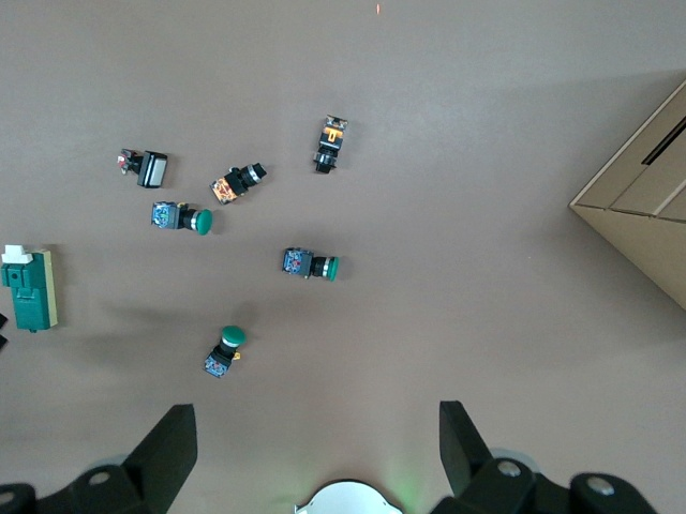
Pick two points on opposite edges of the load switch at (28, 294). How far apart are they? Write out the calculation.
Real size ≈ 12.9 cm
Opposite edges: (23, 248), (33, 331)
Size in pixels = sqrt((33 - 23)^2 + (331 - 248)^2) = 84 px
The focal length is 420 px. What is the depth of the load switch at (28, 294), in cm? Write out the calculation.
Distance = focal length * real size / size in pixels = 420 * 12.9 / 84 = 64.5 cm
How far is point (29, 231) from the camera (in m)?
0.629
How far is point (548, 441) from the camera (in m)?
0.693
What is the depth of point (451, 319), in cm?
65.0
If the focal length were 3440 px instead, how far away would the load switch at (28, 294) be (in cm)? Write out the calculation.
Distance = focal length * real size / size in pixels = 3440 * 12.9 / 84 = 528.3 cm
